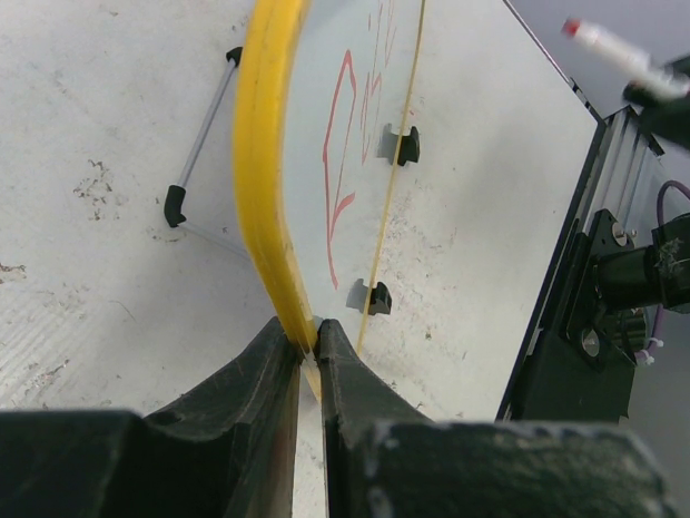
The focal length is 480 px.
Input: Horizontal alignment with the marker requires moving which way, left or right?
Output: right
Input: Tool tip moves 23 centimetres along its heading. Still short of the marker afterwards? True or false?
Output: false
